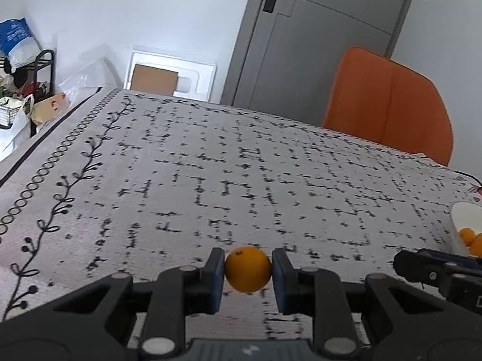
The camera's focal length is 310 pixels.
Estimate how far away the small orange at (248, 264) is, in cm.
13.2
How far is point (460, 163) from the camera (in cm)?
105.8
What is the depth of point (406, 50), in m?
1.467
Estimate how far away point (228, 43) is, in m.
1.521
